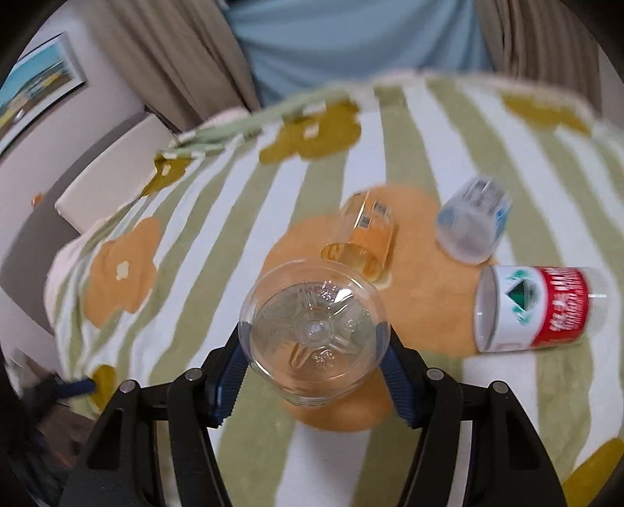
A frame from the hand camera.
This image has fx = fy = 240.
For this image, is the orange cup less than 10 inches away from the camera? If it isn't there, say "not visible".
Yes.
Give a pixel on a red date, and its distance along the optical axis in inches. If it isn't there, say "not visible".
not visible
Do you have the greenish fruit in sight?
No.
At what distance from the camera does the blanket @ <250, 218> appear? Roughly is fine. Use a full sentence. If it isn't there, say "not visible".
The blanket @ <250, 218> is at a depth of 14 inches.
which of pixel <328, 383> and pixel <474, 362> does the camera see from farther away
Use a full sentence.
Of pixel <328, 383> and pixel <474, 362>, the more remote from the camera is pixel <474, 362>.
